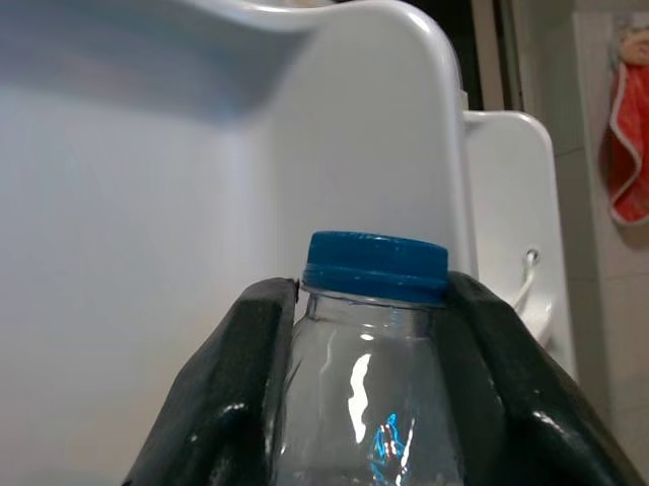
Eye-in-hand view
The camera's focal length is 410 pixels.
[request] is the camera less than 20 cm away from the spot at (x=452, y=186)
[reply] yes
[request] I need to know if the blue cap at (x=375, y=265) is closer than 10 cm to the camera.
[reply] yes
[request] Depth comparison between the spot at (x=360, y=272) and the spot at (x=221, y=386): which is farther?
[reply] the spot at (x=360, y=272)
